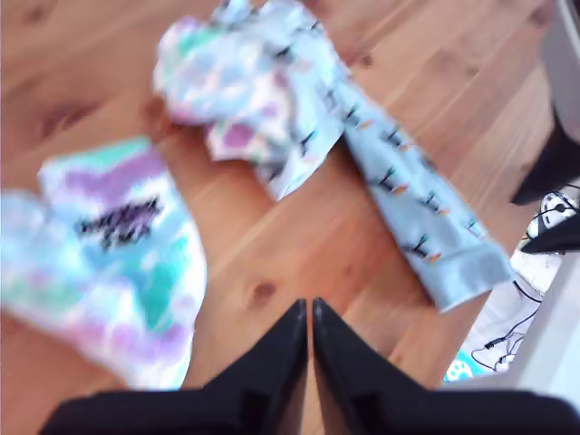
Let me know the depth of the light blue bird sock at (411,204). Measure in cm. A rough figure will do. Leave out the unit.

33

What depth does the camera see the spot at pixel (278,117) at, in cm? A rough figure will do. Leave out the unit.

26

Tell me the distance between the camera and the spot at pixel (253,222). Measure in cm. A rough figure will do. Leave out the unit.

30

From where this photo was taken, how far away is the spot at pixel (93,312), in cm? A rough figure will do. Leave out the unit.

19

Of the spot at pixel (548,243) and the spot at pixel (329,407), which has the smaller depth?

spot at pixel (329,407)

